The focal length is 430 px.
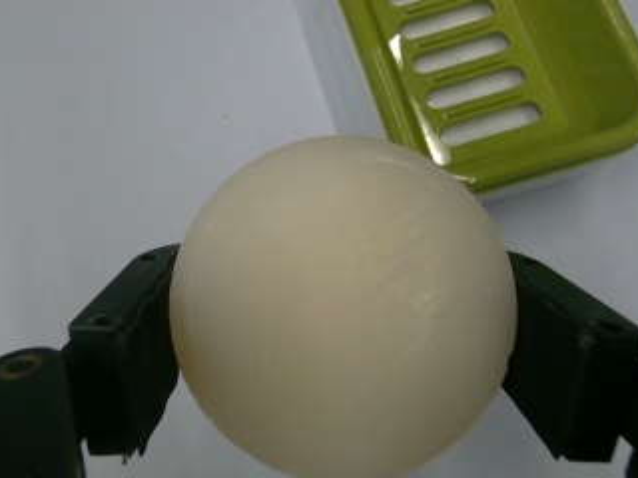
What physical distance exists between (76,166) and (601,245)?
0.737 ft

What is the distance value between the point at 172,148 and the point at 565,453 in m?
0.17

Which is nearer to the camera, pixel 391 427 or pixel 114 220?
pixel 391 427

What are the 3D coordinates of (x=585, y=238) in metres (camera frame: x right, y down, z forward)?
(0.106, 0.000, 0.180)

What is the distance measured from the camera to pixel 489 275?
7.8 cm

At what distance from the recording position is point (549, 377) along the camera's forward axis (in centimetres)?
7.7

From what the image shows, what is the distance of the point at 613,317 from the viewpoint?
0.235 ft

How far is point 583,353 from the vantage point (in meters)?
0.07

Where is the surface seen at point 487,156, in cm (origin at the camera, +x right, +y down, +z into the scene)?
(6.7, -3.3, 17.7)

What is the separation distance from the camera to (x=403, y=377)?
71 mm

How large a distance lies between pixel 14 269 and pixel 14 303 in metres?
0.01

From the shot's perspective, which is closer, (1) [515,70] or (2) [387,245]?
(2) [387,245]

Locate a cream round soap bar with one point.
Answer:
(343, 303)

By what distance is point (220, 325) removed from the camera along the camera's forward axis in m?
0.07

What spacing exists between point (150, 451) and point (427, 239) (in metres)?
0.15

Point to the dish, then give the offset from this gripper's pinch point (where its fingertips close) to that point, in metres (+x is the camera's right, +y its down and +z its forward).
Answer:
(505, 90), offset (0.076, -0.070, 0.071)

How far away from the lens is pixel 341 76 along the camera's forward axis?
19.7 cm

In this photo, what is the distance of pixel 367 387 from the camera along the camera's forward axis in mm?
70

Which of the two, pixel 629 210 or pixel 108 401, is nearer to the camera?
pixel 108 401
